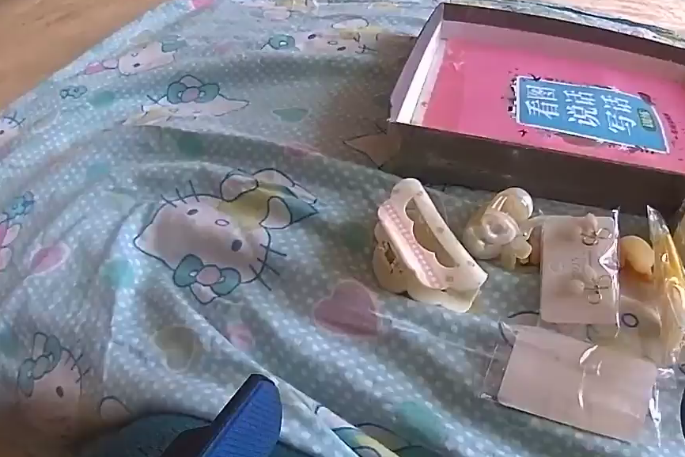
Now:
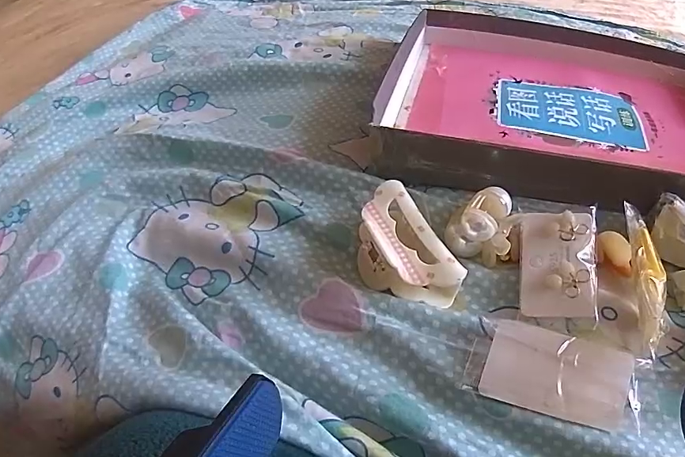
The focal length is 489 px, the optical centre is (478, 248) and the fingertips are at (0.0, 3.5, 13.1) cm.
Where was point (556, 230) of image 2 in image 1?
[578, 233]
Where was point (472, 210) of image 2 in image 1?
[493, 211]
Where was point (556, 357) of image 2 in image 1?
[579, 366]
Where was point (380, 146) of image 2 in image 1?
[398, 143]
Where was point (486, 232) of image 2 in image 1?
[506, 235]
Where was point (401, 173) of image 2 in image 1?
[419, 171]
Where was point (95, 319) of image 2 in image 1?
[100, 317]
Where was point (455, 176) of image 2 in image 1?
[474, 175]
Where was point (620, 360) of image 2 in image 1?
[642, 370]
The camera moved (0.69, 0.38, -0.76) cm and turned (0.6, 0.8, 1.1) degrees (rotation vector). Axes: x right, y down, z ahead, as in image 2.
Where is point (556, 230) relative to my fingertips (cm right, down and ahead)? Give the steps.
Match in image 1: (578, 233)
Lens distortion: small
With the camera's turn undone = (578, 233) rotated by (-0.6, -0.8, -1.1) degrees = (571, 236)
Parallax in x = 571 - 556 = 15 px
Pixels from centre = 571 - 478 = 93 px
Depth = (focal length · move right - pixels from centre · move ahead) / parallax = (489 · 0.69 - 93 · (-0.76)) / 15 = (337.41 - (-70.68)) / 15 = 408.09 / 15 = 27.2 cm
Right of the camera = (x - centre x) · depth / focal length = (556 - 478) · 27.2 / 489 = 4.3 cm
Down from the camera = (y - centre y) · depth / focal length = (230 - 248) · 27.2 / 489 = -1.0 cm
From the fingertips = (right, down, depth) - fingertips = (4.3, -1.0, 27.2) - (0.0, 3.5, 13.1) = (4.3, -4.5, 14.1) cm
Between the fingers? no
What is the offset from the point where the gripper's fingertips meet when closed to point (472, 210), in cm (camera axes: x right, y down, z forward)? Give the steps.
Match in image 1: (493, 211)
Lens distortion: small
With the camera's turn undone = (493, 211) rotated by (-0.6, -0.8, -1.1) degrees = (485, 216)
Parallax in x = 485 - 472 = 13 px
Pixels from centre = 485 - 478 = 7 px
Depth = (focal length · move right - pixels from centre · move ahead) / parallax = (489 · 0.69 - 7 · (-0.76)) / 13 = (337.41 - (-5.32)) / 13 = 342.73 / 13 = 26.4 cm
Right of the camera = (x - centre x) · depth / focal length = (472 - 478) · 26.4 / 489 = -0.3 cm
Down from the camera = (y - centre y) · depth / focal length = (210 - 248) · 26.4 / 489 = -2.1 cm
From the fingertips = (right, down, depth) - fingertips = (-0.3, -2.1, 26.4) - (0.0, 3.5, 13.1) = (-0.3, -5.6, 13.3) cm
Between the fingers? no
